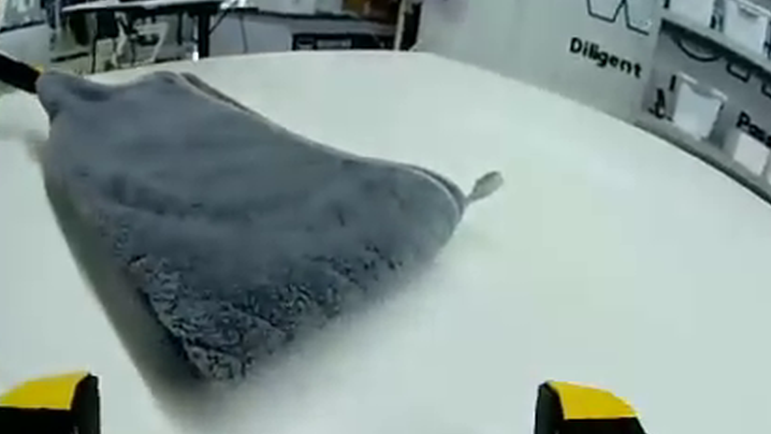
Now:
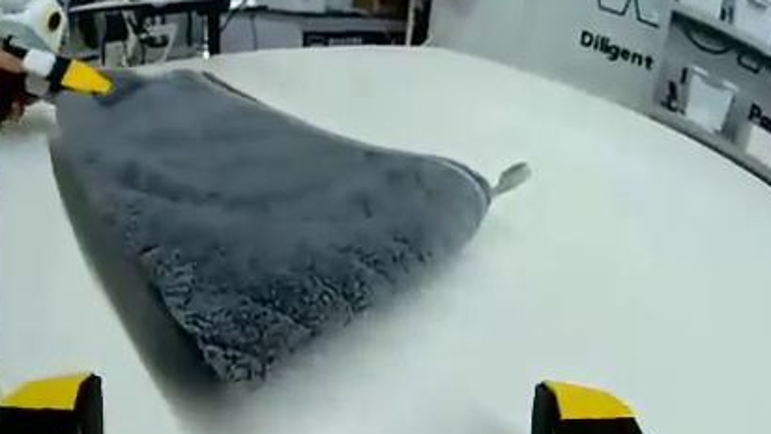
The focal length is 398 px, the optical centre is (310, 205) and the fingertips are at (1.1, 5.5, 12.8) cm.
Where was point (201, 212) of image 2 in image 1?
[186, 224]
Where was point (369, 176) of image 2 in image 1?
[345, 185]
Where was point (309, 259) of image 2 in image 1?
[286, 268]
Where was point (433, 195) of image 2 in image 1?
[405, 204]
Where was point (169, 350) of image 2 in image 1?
[157, 351]
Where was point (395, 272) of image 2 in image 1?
[366, 280]
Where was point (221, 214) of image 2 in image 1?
[205, 225]
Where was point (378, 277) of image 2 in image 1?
[351, 285]
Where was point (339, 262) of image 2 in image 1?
[313, 271]
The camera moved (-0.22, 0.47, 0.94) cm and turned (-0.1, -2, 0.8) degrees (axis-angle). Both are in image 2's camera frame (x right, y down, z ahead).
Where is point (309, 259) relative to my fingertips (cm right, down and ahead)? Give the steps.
Same point in image 1: (286, 268)
Lens distortion: small
Without the rotation = (286, 268) rotated by (0.1, 2, -0.8) degrees = (301, 267)
Shift in x = 301 - 309 = -8 px, too small to triangulate
Estimated depth ≈ 13.3 cm
Right of the camera = (x - centre x) * depth / focal length = (309 - 310) * 13.3 / 398 = 0.0 cm
Down from the camera = (y - centre y) * depth / focal length = (259 - 205) * 13.3 / 398 = 1.8 cm
From the fingertips = (right, down, depth) - fingertips = (0.0, 1.8, 13.3) - (1.1, 5.5, 12.8) = (-1.1, -3.7, 0.5) cm
Between the fingers? no
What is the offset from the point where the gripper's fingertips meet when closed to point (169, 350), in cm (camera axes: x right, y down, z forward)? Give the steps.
Same point in image 1: (157, 351)
Lens distortion: too large to triangulate
Estimated depth ≈ 14.2 cm
Right of the camera ≈ -5.6 cm
Down from the camera ≈ 5.7 cm
From the fingertips = (right, down, depth) - fingertips = (-5.6, 5.7, 14.2) - (1.1, 5.5, 12.8) = (-6.7, 0.2, 1.4) cm
Between the fingers? no
